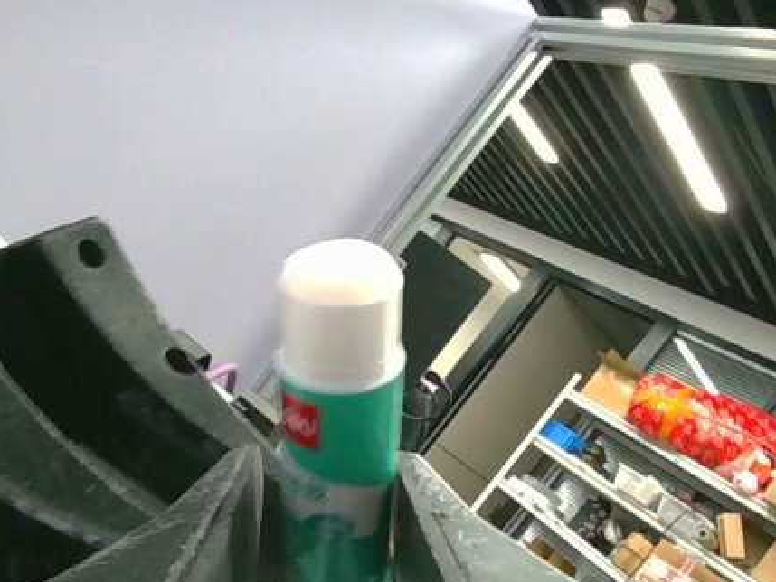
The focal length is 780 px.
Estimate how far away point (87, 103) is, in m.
0.68
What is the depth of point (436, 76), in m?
0.85
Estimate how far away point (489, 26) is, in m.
0.86
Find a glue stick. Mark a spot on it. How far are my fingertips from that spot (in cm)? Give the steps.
Where the fingertips would meet: pixel (321, 467), depth ~ 14.9 cm
Glue stick: pixel (342, 279), depth ~ 11.0 cm
Forward = object depth - fingertip depth = 11.0 - 14.9 = -3.9 cm
Right of the fingertips ~ 0.4 cm
Down from the fingertips ~ -3.1 cm
Straight-line distance = sqrt(forward**2 + right**2 + down**2) = sqrt((-3.9)**2 + 0.4**2 + (-3.1)**2) = 5.0 cm
